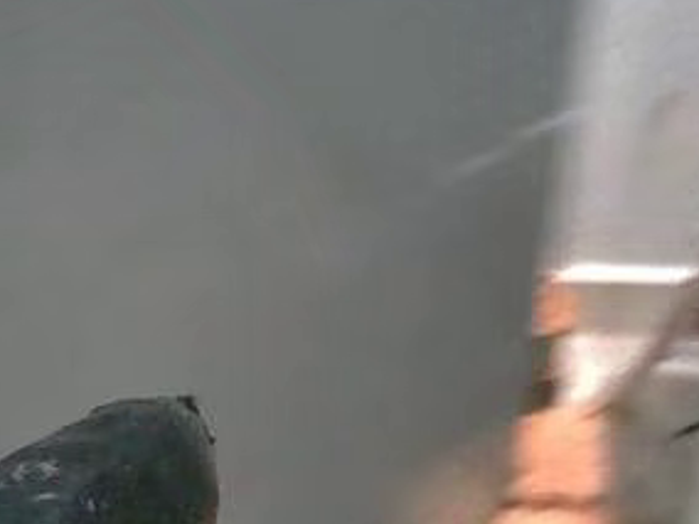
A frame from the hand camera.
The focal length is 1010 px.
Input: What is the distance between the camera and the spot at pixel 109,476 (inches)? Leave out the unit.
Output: 3.1
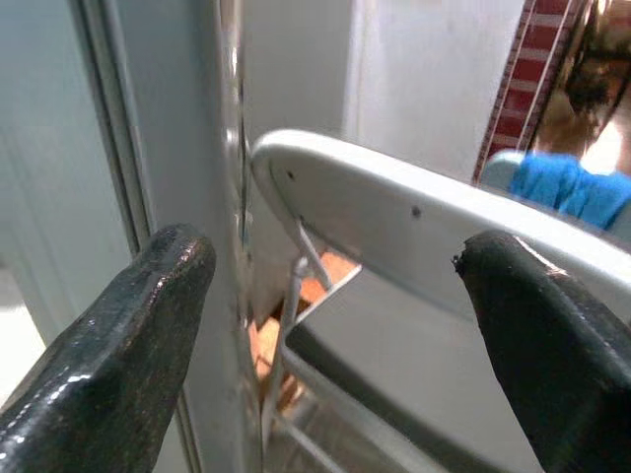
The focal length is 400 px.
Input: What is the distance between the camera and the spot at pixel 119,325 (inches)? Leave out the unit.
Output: 2.4
